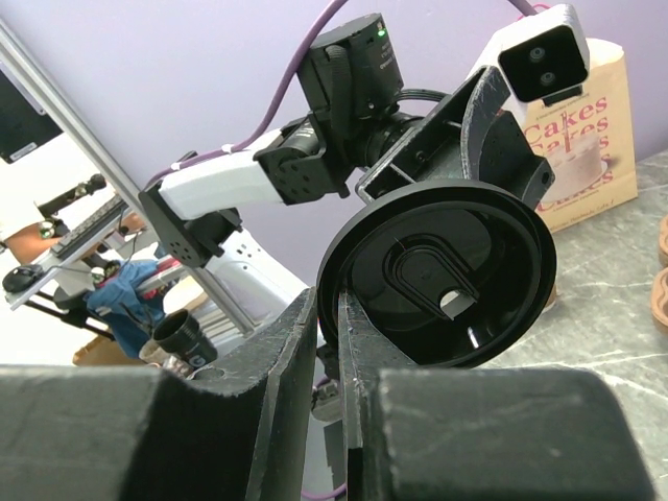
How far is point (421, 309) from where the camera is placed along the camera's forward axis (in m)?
0.172

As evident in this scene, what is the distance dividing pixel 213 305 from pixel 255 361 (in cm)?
106.9

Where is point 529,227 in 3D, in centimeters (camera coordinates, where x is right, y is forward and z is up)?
(6.3, 13.7, 0.7)

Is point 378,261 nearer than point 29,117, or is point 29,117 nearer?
point 378,261

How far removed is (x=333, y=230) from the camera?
86.0 centimetres

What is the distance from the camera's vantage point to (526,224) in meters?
0.136

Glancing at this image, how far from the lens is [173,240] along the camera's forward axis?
50.8 cm

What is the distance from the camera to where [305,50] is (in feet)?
0.953

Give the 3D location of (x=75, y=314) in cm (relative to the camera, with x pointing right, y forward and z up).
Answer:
(-117.9, 179.7, -29.3)

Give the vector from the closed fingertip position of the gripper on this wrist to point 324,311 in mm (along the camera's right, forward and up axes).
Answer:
(-1, 2, -5)

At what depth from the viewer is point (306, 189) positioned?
35.8 centimetres

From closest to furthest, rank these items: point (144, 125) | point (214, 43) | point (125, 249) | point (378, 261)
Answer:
point (378, 261) < point (214, 43) < point (144, 125) < point (125, 249)

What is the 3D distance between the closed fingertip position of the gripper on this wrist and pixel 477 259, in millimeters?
60

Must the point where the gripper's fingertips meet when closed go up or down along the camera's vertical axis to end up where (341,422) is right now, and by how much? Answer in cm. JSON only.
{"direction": "down", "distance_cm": 25.1}

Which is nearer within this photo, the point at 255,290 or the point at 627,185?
the point at 255,290

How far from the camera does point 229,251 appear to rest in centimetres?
53.5

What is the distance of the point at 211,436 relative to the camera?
4.9cm

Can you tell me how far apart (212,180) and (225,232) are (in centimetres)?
13.0

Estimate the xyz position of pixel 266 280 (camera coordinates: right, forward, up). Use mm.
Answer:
(-100, 547, -42)

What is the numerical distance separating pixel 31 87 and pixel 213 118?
0.273m

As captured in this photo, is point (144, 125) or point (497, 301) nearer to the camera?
point (497, 301)

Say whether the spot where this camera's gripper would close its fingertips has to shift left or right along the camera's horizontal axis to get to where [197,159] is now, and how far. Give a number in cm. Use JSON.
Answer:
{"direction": "left", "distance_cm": 15.7}

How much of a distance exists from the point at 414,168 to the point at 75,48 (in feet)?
2.162

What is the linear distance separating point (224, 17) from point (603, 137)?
62.7 centimetres

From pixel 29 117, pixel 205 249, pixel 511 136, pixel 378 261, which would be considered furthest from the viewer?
pixel 29 117

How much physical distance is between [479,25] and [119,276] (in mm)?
1247

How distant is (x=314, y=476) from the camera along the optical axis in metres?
0.589
